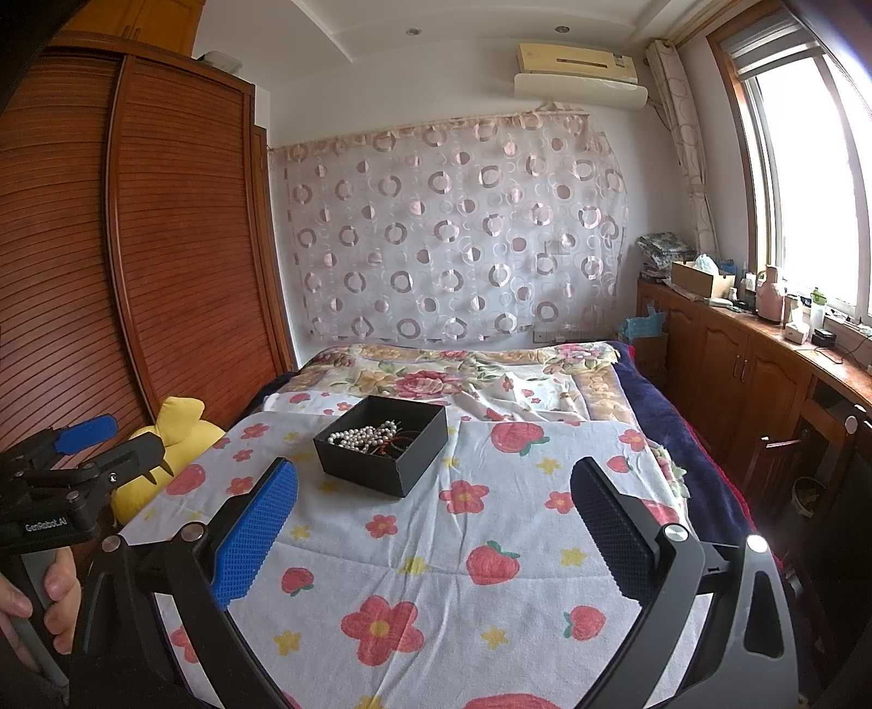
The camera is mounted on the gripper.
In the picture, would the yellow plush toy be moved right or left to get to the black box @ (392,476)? right
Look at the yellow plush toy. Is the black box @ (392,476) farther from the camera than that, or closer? closer
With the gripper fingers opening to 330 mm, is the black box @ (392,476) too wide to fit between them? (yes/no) no
